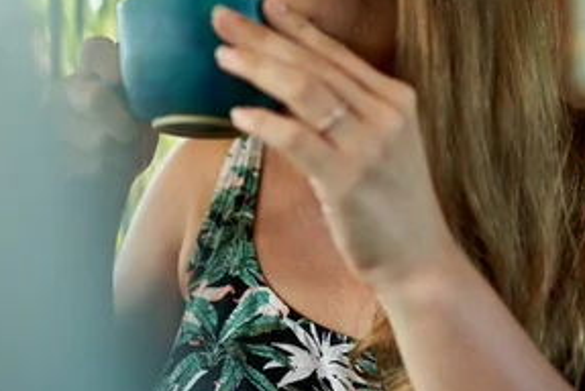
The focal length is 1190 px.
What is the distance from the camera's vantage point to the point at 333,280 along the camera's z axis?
1.15 meters

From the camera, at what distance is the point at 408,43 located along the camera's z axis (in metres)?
1.02

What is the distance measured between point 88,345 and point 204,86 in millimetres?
219

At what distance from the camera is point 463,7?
3.41ft

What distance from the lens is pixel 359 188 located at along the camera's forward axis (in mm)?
716

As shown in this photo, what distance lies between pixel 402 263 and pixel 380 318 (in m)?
0.31

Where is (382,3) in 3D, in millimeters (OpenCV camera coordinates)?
(79, -170, 1061)

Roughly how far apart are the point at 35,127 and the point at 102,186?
15.0 inches

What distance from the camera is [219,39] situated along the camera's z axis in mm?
804

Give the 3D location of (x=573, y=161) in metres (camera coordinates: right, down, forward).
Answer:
(0.25, -0.03, 1.09)

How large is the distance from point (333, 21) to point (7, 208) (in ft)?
1.52

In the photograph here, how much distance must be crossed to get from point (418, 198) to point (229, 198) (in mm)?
521

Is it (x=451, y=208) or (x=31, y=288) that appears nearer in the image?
(x=31, y=288)

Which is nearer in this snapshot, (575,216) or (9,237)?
(9,237)

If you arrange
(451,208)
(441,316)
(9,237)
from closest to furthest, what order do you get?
(9,237) < (441,316) < (451,208)

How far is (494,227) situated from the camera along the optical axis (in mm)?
1004

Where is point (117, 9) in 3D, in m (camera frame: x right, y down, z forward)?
(-0.13, -0.14, 0.87)

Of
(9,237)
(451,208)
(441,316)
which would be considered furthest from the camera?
(451,208)

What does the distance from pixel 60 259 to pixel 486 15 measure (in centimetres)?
54

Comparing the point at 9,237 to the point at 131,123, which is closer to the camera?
the point at 9,237

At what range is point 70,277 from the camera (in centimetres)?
66

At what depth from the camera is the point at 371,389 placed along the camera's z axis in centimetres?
106

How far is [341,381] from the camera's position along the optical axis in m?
1.07
